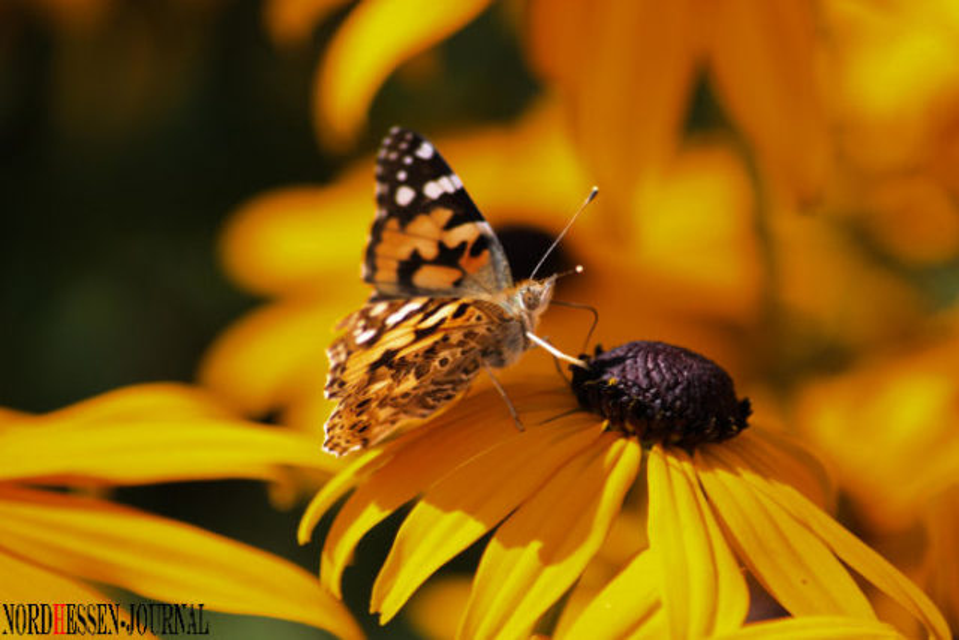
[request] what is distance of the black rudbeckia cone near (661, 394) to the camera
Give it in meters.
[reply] Roughly 0.167 metres.
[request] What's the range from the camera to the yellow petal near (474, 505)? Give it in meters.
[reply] Roughly 0.160 metres.
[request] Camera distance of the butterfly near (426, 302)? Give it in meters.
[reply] Roughly 0.174 metres.
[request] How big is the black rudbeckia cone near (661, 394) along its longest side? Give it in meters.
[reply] Roughly 0.016 metres.
